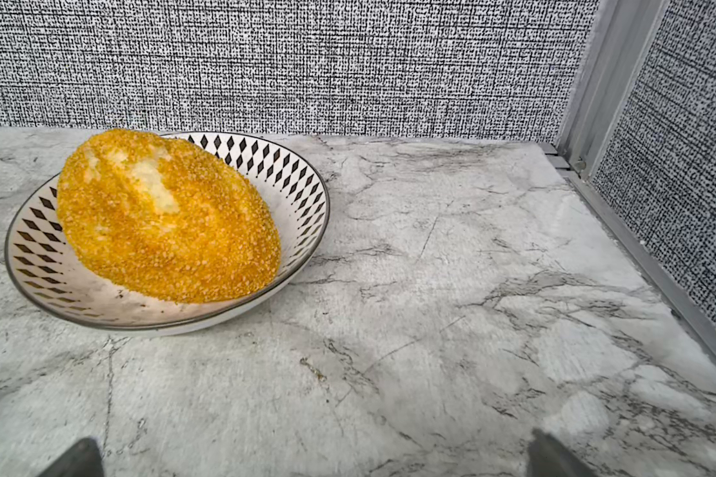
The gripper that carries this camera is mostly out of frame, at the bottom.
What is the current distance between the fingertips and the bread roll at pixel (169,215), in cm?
The bread roll at pixel (169,215) lies roughly 17.5 cm from the fingertips.
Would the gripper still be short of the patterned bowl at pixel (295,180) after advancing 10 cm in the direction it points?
Yes.
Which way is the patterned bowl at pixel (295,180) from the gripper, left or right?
Horizontally, the patterned bowl at pixel (295,180) is offset from the gripper to the left.
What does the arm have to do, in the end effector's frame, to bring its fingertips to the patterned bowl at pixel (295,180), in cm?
In the end effector's frame, the offset from the fingertips to the patterned bowl at pixel (295,180) is 1.9 cm left, 3.7 cm down and 25.0 cm forward.
